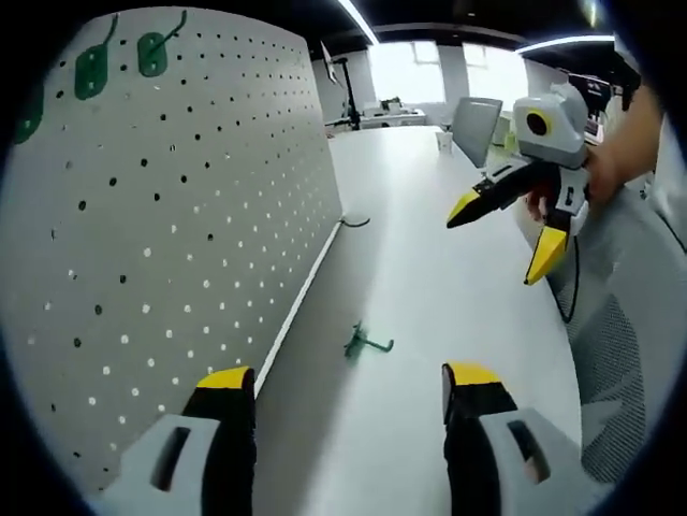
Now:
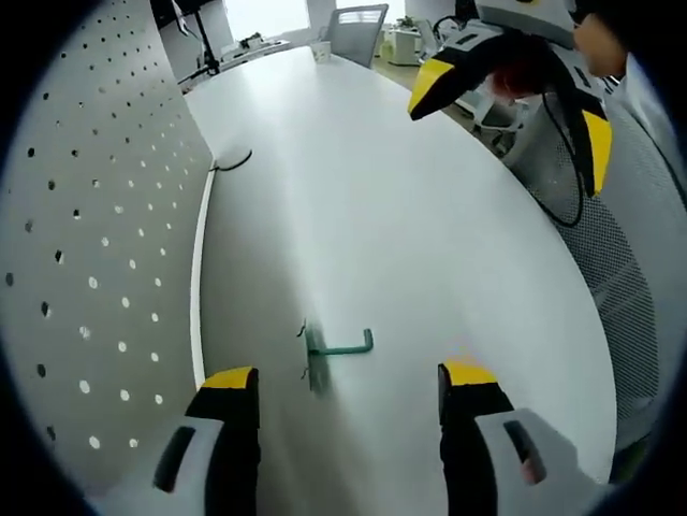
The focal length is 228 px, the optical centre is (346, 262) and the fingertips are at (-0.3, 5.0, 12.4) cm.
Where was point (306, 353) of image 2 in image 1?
[352, 337]
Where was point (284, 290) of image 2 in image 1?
[357, 301]
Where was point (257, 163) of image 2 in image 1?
[372, 229]
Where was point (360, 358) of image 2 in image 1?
[380, 352]
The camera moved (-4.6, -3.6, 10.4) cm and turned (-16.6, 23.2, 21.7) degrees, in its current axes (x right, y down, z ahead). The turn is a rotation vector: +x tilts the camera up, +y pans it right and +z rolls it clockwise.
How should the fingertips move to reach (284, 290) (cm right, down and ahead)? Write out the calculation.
In image 1: (357, 301)
Lens distortion: small
Without the rotation = (357, 301) rotated by (16.6, -23.2, -21.7) degrees = (265, 247)
Shift in y = 247 - 290 = -43 px
Pixels from centre = 247 - 262 = -15 px
Depth = (focal length * move down - pixels from centre * move ahead) / shift = (228 * (-3.6) - (-15) * 10.4) / (-43) = (-820.8 - (-156)) / (-43) = -664.8 / (-43) = 15.5 cm
Right of the camera = (x - centre x) * depth / focal length = (284 - 346) * 15.5 / 228 = -4.2 cm
Down from the camera = (y - centre y) * depth / focal length = (290 - 262) * 15.5 / 228 = 1.9 cm
From the fingertips = (right, down, depth) - fingertips = (-4.2, 1.9, 15.5) - (-0.3, 5.0, 12.4) = (-3.9, -3.1, 3.1) cm
Between the fingers? no
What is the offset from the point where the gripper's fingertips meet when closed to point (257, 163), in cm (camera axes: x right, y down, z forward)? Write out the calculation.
In image 1: (372, 229)
Lens distortion: too large to triangulate
Depth: about 24.5 cm
Right of the camera: about -11.0 cm
Down from the camera: about -12.1 cm
From the fingertips = (right, down, depth) - fingertips = (-11.0, -12.1, 24.5) - (-0.3, 5.0, 12.4) = (-10.7, -17.1, 12.1) cm
Between the fingers? no
